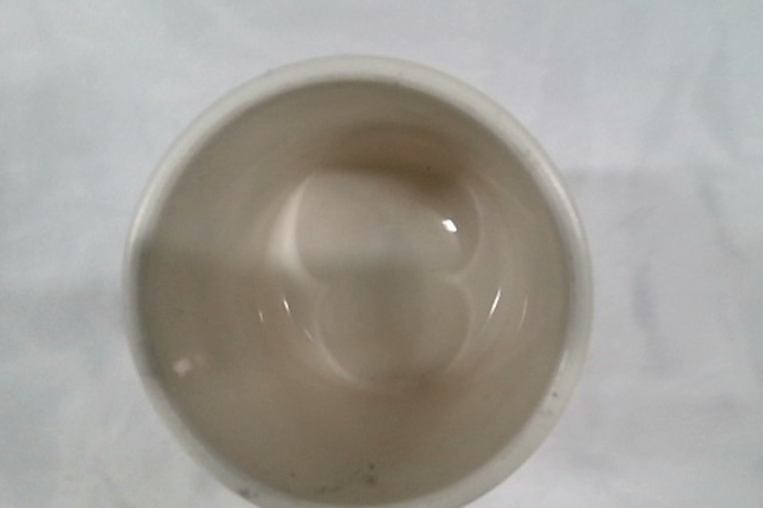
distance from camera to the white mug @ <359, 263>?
The depth is 7.5 in.
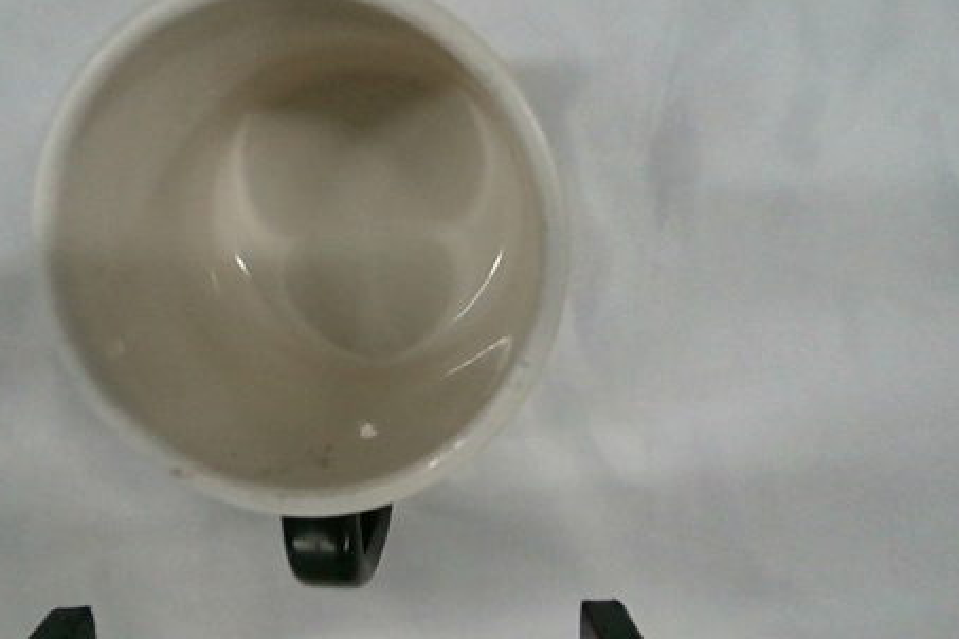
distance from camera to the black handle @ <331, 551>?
The depth is 7.9 in.
